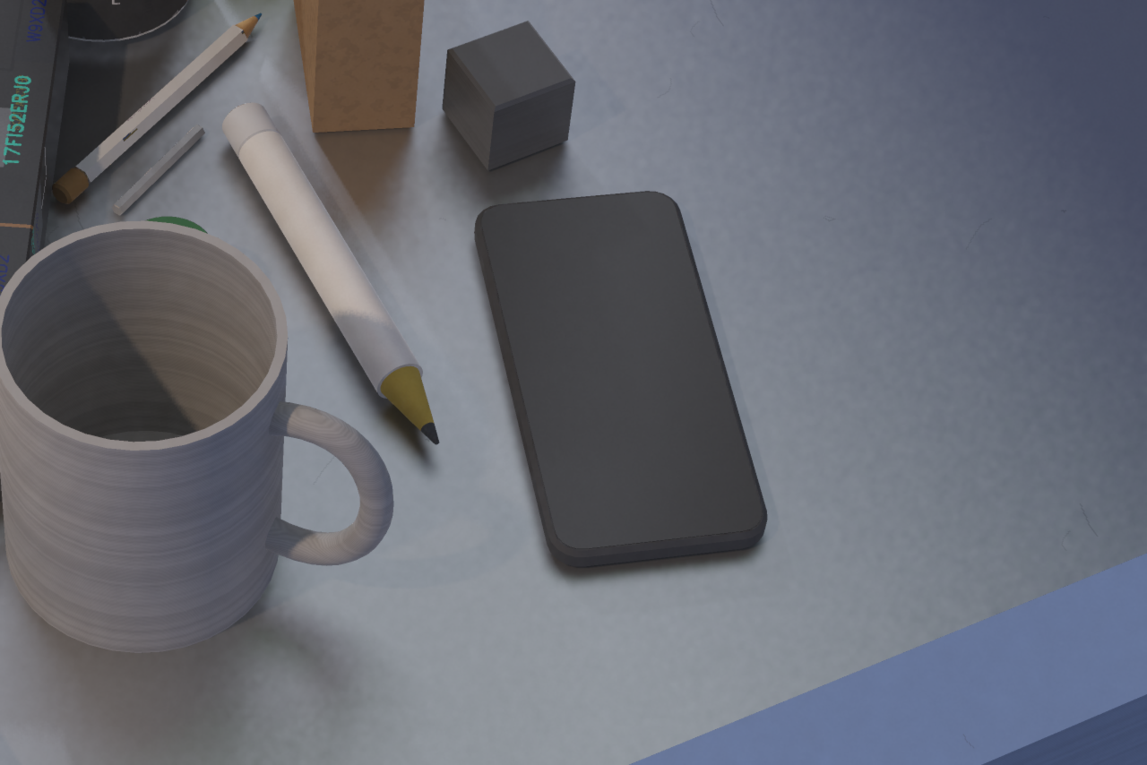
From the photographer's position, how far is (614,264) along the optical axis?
1085 millimetres

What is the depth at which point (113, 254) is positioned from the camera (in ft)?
3.157

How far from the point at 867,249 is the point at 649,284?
81 mm

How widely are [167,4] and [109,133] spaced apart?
5.3cm

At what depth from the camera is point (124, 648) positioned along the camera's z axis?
98.4cm

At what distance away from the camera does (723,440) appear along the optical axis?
3.427ft

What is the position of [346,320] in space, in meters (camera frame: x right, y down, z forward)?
(-0.073, -0.020, 1.055)

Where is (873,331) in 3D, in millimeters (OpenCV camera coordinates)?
(99, -17, 1089)

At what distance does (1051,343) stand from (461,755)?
25.7 centimetres

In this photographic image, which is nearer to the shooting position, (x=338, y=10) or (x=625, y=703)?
(x=625, y=703)

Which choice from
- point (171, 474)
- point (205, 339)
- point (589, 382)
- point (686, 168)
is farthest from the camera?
point (686, 168)

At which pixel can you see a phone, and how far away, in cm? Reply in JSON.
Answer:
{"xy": [617, 380], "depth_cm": 105.6}

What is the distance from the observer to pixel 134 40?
1.139 metres

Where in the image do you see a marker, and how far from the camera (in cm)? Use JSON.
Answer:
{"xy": [330, 263], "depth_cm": 106.5}

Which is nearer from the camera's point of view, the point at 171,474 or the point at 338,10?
the point at 171,474

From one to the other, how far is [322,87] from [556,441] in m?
0.155

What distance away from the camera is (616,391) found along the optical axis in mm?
1053

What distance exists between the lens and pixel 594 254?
3.567ft

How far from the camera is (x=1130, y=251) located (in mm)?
1121
